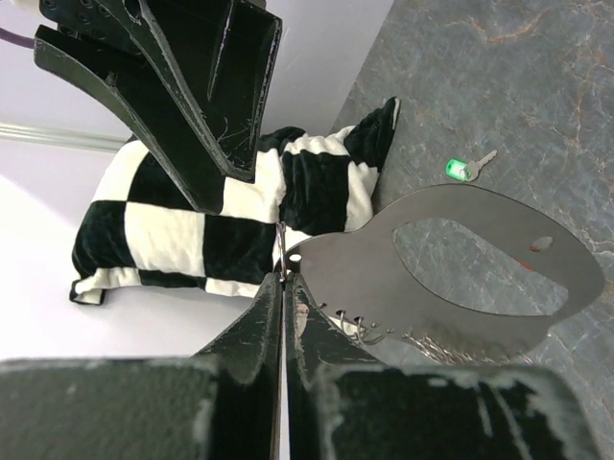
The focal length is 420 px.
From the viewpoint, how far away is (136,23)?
0.543ft

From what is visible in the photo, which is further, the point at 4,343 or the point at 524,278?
the point at 4,343

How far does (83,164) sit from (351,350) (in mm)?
1055

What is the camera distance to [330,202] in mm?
695

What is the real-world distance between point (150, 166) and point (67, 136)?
1.145ft

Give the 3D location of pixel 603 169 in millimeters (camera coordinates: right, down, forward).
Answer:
(260, -54, 371)

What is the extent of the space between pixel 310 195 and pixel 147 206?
30.6 cm

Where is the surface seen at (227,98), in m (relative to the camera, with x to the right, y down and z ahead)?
(-0.035, -0.058, 0.180)

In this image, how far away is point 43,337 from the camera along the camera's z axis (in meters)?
0.74

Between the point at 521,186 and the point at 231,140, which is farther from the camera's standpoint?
the point at 521,186

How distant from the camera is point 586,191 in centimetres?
38.3

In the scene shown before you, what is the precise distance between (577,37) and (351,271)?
394 mm

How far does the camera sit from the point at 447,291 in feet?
1.81

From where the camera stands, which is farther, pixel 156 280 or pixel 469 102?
pixel 156 280

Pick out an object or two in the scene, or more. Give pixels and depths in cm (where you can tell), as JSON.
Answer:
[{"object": "keyring", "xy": [282, 245]}, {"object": "table", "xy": [606, 96], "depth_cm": 37.4}]

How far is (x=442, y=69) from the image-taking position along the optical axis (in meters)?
0.61

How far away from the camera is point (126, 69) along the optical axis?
205 millimetres

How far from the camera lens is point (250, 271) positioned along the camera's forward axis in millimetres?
780
